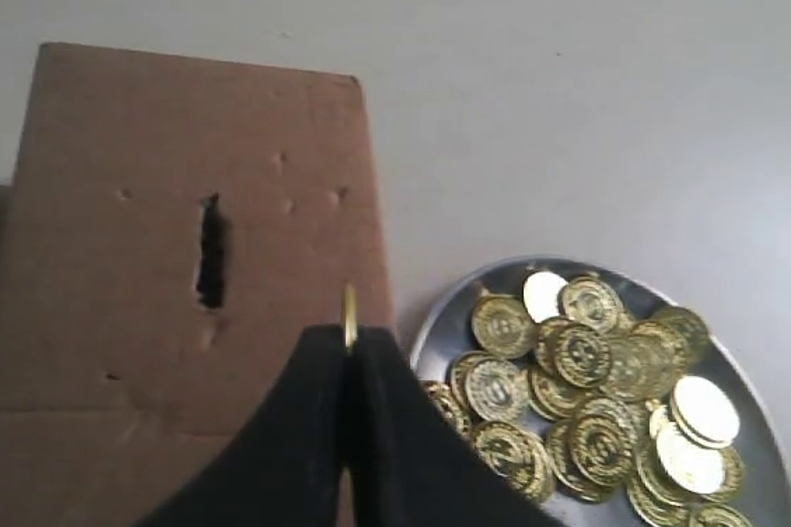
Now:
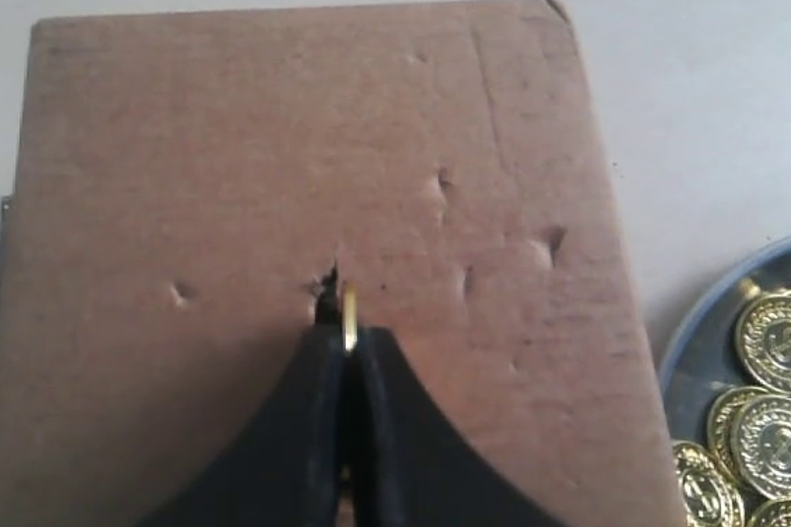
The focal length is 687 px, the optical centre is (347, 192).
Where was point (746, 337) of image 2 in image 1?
[478, 320]
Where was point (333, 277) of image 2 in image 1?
[216, 197]
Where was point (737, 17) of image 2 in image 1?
[488, 132]
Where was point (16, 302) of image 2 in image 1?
[19, 189]
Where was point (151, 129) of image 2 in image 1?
[112, 109]
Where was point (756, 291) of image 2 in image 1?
[485, 293]
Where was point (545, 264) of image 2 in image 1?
[335, 204]
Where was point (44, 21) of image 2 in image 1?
[49, 43]
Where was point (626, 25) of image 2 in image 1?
[419, 128]
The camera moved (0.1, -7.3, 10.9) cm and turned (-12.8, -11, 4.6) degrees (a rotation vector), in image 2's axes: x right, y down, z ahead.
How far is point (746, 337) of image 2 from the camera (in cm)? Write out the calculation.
Match in image 1: (478, 320)
Lens distortion: small
Without the rotation = (478, 320) rotated by (12.8, 11, -4.6) degrees = (623, 151)
Disparity in y = 151 - 337 = -186 px
Pixels from centre = 151 - 192 = -41 px
Depth = (focal length × move down - pixels from centre × move ahead) / disparity = (687 × (-7.3) - (-41) × 10.9) / (-186) = (-5015.1 - (-446.9)) / (-186) = -4568.2 / (-186) = 24.6 cm
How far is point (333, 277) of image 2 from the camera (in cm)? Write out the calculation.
Match in image 1: (216, 197)
Lens distortion: small
Without the rotation = (216, 197) rotated by (12.8, 11, -4.6) degrees = (343, 48)
Disparity in y = 48 - 277 = -229 px
Pixels from centre = 48 - 192 = -144 px
Depth = (focal length × move down - pixels from centre × move ahead) / disparity = (687 × (-7.3) - (-144) × 10.9) / (-229) = (-5015.1 - (-1569.6)) / (-229) = -3445.5 / (-229) = 15.0 cm
